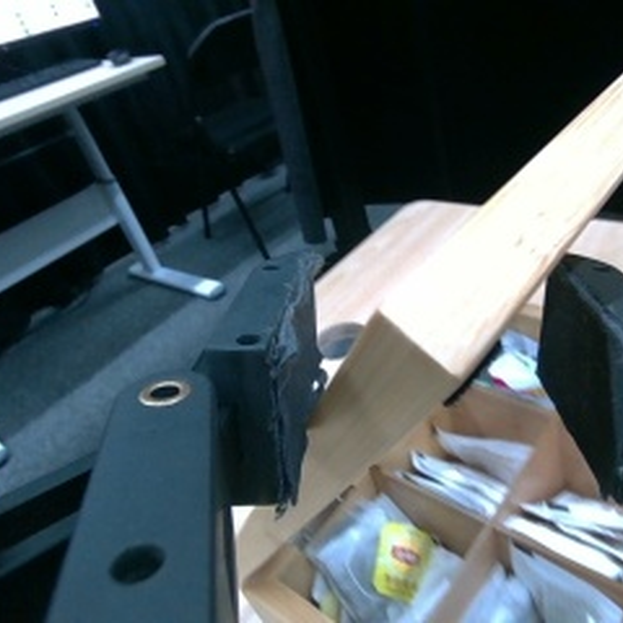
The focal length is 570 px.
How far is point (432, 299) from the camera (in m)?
0.080
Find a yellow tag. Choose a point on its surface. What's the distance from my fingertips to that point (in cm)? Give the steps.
Where the fingertips would meet: at (442, 322), depth ≈ 11.2 cm
Yellow tag: at (406, 546), depth ≈ 26.2 cm
Ahead = object depth − fingertip depth = 26.2 − 11.2 = 15.0 cm
Right of the fingertips ≈ -0.3 cm
Down from the fingertips ≈ 10.7 cm
Straight-line distance = √(ahead² + right² + down²) = √(15.0² + (-0.3)² + 10.7²) = 18.4 cm
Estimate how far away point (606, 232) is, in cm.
53.7
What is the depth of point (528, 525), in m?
0.246
